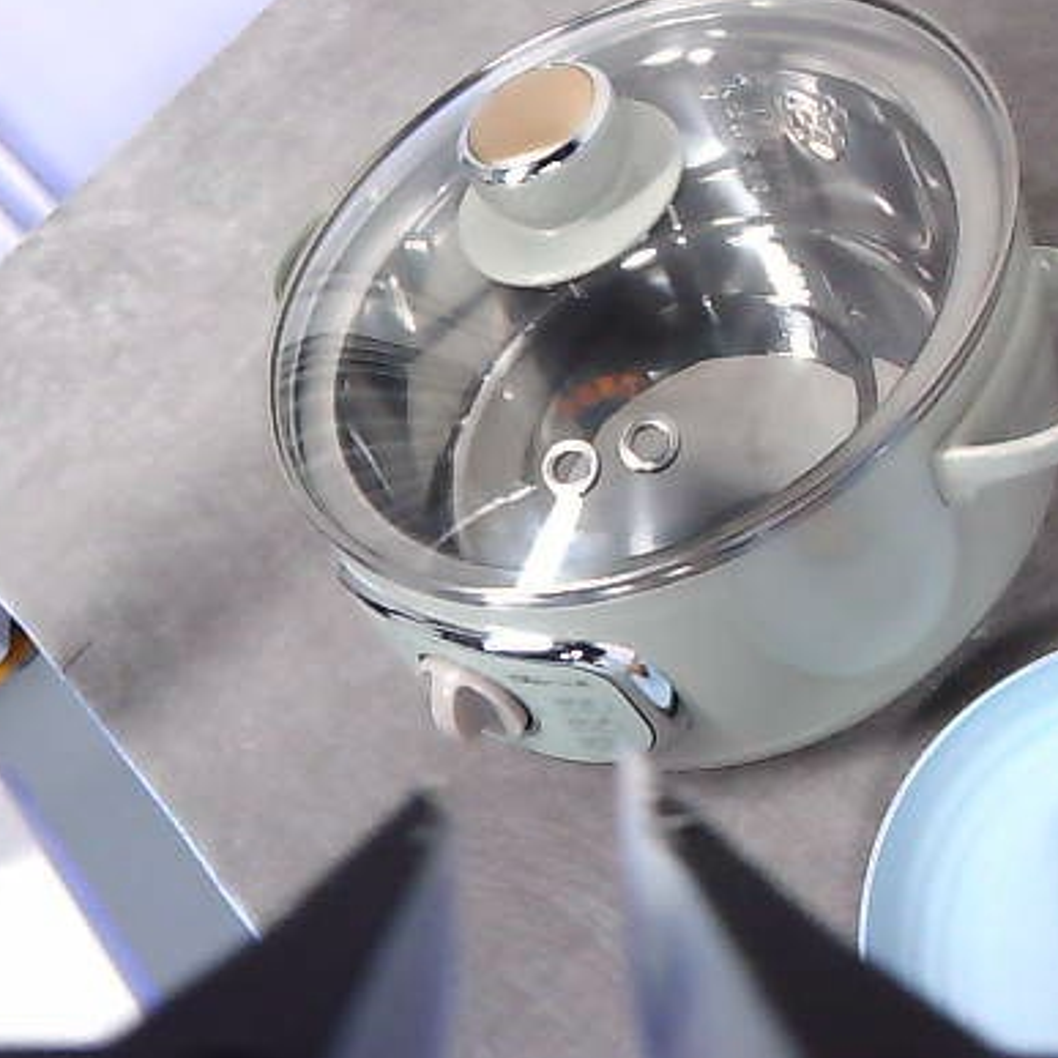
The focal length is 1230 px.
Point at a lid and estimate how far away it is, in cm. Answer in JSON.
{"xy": [649, 282], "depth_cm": 48.1}
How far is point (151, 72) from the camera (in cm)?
138.1
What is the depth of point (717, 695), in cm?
35.3
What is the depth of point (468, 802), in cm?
45.8
